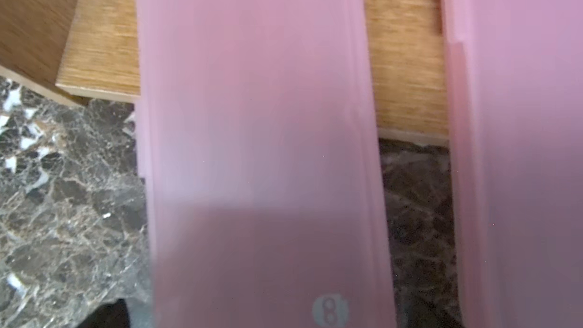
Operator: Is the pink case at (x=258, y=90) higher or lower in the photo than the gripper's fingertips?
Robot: In the photo, the pink case at (x=258, y=90) appears higher than the gripper's fingertips.
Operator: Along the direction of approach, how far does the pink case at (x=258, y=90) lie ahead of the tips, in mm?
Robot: I'd say 46 mm.
